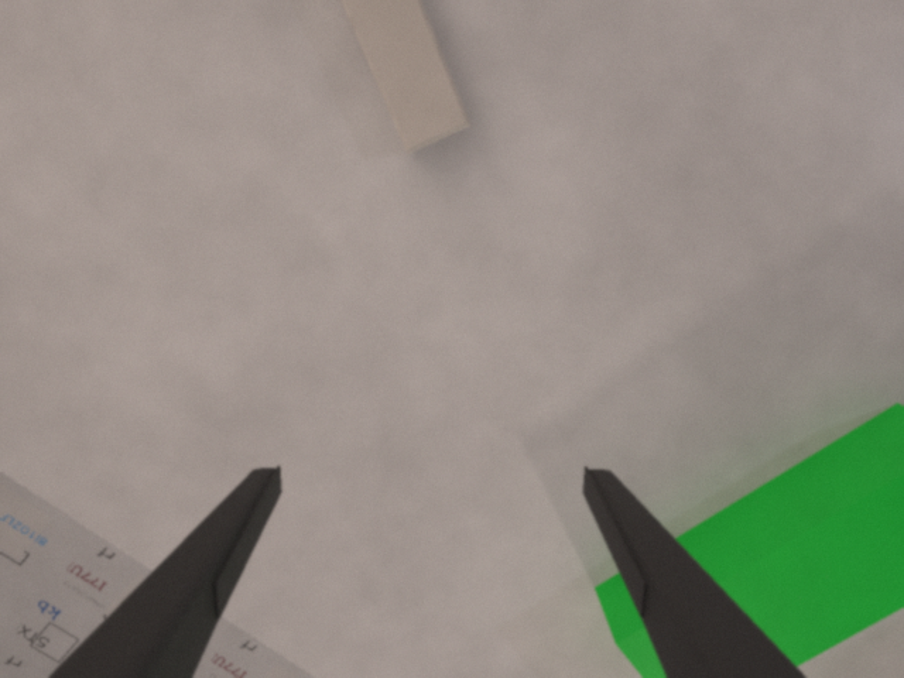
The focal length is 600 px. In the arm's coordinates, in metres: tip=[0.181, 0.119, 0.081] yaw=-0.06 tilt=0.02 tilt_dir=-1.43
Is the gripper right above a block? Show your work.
Block: at (800, 550)
Spot straight below the gripper: (433, 321)
Error right in the image ≈ 0.147 m
Error up in the image ≈ -0.083 m
Image right, in the arm's axes = (cos(yaw), sin(yaw)) = (cos(-0.06), sin(-0.06)) = (0.998, -0.060)
Image up, in the arm's axes = (-sin(yaw), cos(yaw)) = (0.060, 0.998)
Move = error right · image right + error up · image up = 0.147 · (0.998, -0.060) + (-0.083) · (0.060, 0.998) = (0.142, -0.092) m
Goal = tip + move = (0.181, 0.119) + (0.142, -0.092) = (0.323, 0.027) m
Length of the move = √(0.142² + (-0.092)²) = 0.169 m
Lined up (within 0.02 m)? 0.169 ≥ 0.02, so no
